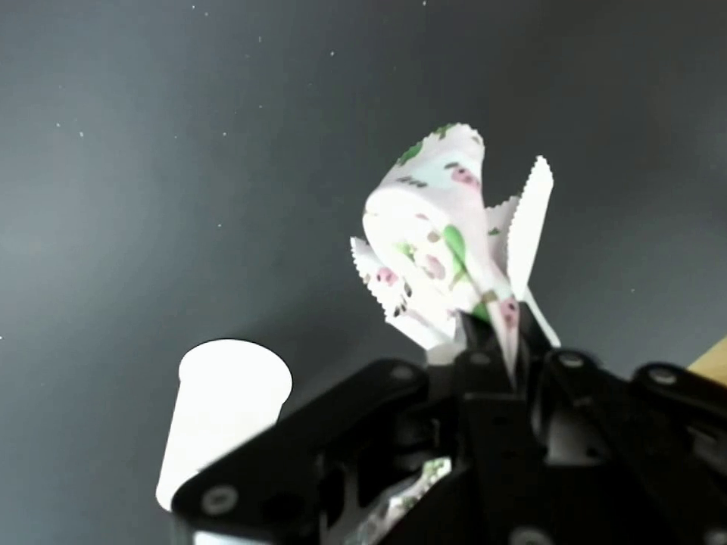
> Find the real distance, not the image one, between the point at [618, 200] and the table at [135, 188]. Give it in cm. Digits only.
31.8
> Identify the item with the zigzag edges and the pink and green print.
It is a piece of patterned fabric with pinked edges.
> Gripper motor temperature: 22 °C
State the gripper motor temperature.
22 °C
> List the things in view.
A printed piece of cloth, a plain white cup-like shape, a black gripper, a dark surface and part of a tan object at the right edge are in view.
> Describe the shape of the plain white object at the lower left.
Tapered, with a rounded, wider top
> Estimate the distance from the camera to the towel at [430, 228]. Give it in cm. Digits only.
15.8
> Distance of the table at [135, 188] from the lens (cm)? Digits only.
36.9
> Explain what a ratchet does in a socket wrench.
It lets the handle swing back freely while turning the fastener in only one direction.
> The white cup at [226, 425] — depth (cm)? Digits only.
42.1
